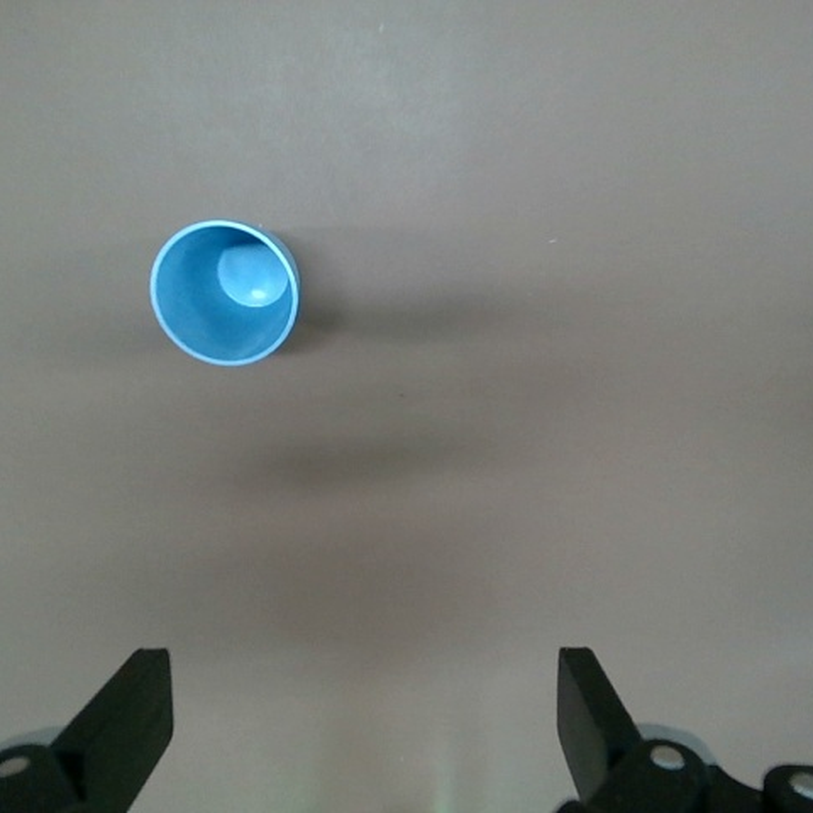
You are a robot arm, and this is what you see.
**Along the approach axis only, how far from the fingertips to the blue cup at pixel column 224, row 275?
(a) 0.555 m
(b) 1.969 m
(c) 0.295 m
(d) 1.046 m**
(c) 0.295 m

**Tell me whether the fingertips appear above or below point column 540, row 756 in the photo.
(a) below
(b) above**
(b) above

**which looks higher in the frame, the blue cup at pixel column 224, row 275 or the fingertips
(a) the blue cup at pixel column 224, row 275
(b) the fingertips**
(a) the blue cup at pixel column 224, row 275

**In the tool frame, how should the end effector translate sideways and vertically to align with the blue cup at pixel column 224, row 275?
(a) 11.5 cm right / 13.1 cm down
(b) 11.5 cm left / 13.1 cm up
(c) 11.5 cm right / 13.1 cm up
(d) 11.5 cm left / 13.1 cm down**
(b) 11.5 cm left / 13.1 cm up

